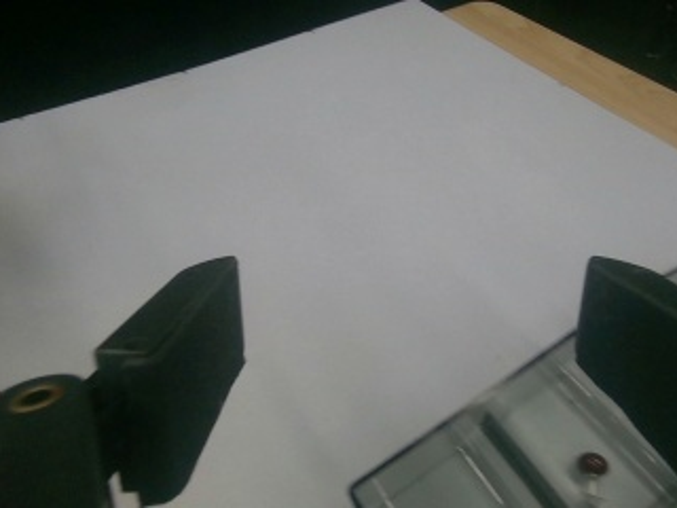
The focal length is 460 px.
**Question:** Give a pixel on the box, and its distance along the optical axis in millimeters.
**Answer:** 502,445, 190mm

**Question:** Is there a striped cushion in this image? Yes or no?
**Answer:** no

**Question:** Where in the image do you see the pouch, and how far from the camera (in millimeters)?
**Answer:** I can't tell, because I don't see any pouch.

